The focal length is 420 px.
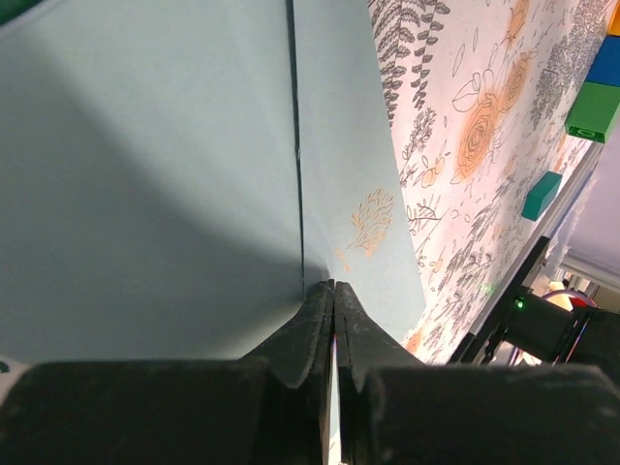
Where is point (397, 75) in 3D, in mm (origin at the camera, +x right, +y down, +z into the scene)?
(29, -51, 135)

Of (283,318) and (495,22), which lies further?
(495,22)

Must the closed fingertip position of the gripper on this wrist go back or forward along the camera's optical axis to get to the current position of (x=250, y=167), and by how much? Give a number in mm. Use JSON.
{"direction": "back", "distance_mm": 47}

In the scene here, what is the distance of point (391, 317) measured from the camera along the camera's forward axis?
211mm

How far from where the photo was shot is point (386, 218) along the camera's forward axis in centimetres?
16.4

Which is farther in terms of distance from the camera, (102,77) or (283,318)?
(283,318)

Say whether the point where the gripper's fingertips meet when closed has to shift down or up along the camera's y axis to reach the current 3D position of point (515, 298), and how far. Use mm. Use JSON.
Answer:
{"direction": "down", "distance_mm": 53}

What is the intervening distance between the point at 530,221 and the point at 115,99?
413mm

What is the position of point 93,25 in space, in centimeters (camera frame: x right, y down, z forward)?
(-3.3, -3.2, 6.7)

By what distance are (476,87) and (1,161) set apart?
0.18 m

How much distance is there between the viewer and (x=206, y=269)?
10.5 cm

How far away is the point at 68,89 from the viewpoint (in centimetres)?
6.8

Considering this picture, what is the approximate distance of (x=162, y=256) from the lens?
9.3 centimetres

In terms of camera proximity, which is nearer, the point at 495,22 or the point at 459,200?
the point at 495,22

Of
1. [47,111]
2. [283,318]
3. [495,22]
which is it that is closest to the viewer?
[47,111]

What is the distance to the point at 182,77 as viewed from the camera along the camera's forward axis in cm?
8.0

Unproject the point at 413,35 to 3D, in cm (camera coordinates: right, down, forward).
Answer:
(3.3, -6.4, 13.2)

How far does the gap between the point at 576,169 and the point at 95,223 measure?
0.55 m

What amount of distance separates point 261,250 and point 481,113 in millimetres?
143

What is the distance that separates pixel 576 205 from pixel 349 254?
0.57 metres

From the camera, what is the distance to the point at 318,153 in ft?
0.39

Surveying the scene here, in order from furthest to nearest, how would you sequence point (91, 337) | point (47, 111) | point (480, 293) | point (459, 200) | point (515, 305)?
point (515, 305) > point (480, 293) > point (459, 200) > point (91, 337) > point (47, 111)

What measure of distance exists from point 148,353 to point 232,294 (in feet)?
0.08

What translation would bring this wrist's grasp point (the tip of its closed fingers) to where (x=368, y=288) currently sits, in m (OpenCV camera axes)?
(0.017, 0.004, 0.028)

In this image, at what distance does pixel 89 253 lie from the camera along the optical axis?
0.268 feet

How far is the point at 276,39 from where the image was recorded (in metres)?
0.09

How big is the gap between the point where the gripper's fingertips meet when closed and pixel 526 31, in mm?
165
